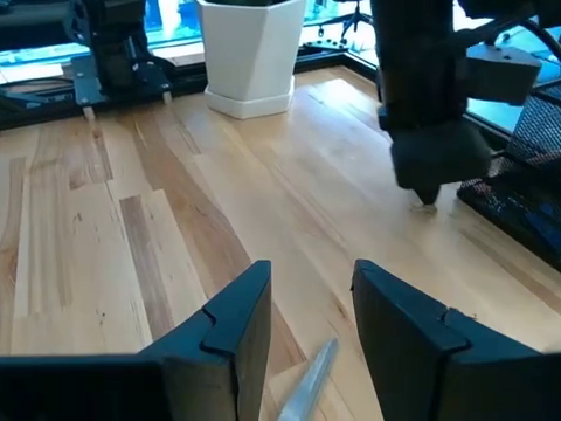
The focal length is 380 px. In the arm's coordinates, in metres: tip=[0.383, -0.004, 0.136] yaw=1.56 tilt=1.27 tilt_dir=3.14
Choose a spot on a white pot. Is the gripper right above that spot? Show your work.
White pot: pixel (249, 53)
Spot straight below the gripper: below the image
Error right in the image ≈ -0.049 m
Error up in the image ≈ 0.396 m
Image right, in the arm's axes = (cos(yaw), sin(yaw)) = (cos(1.56), sin(1.56)) = (0.011, 1.000)
Image up, in the arm's axes = (-sin(yaw), cos(yaw)) = (-1.000, 0.011)
Move = error right × image right + error up × image up = -0.049 × (0.011, 1.000) + 0.396 × (-1.000, 0.011) = (-0.397, -0.045) m
Goal = tip + move = (0.383, -0.004) + (-0.397, -0.045) = (-0.014, -0.049) m
Length of the move = √((-0.397)² + (-0.045)²) = 0.400 m
Lined up (within 0.02 m)? 0.400 ≥ 0.02, so no
